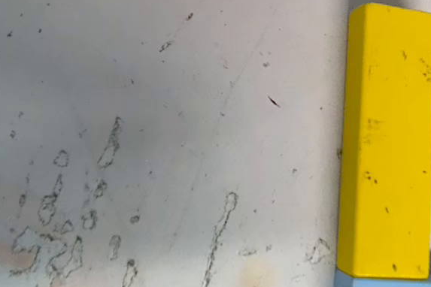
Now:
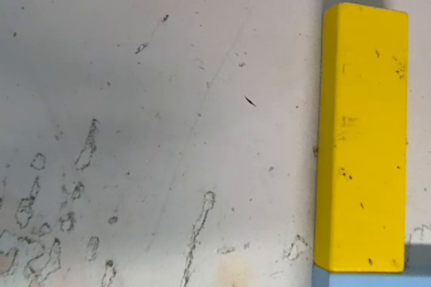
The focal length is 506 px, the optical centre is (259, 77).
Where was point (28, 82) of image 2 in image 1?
[53, 79]
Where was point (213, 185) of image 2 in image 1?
[236, 186]
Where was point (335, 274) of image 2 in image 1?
[359, 279]
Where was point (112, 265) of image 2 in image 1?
[133, 265]
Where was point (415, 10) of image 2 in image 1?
out of view
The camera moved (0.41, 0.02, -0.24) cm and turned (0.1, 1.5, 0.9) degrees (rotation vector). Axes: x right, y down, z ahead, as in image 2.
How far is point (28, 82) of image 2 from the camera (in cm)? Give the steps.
Same point in image 1: (53, 79)
Lens distortion: small
With the camera's turn undone = (53, 79) rotated by (-0.1, -1.5, -0.9) degrees = (37, 83)
Shift in x = 37 - 28 = 9 px, too small to triangulate
Depth by eye ≈ 16.7 cm
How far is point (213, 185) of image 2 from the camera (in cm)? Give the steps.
Same point in image 1: (236, 186)
Lens distortion: small, but non-square pixels can throw off triangulation
Depth by eye ≈ 18.0 cm
